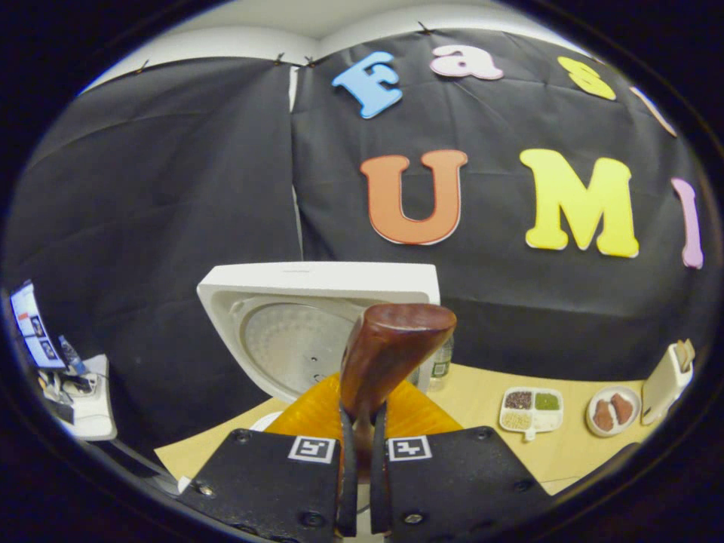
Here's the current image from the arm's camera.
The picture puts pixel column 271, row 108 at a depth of sixty-six centimetres.
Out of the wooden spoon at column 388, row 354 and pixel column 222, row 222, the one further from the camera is pixel column 222, row 222.
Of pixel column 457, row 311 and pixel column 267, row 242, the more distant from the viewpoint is pixel column 267, row 242.
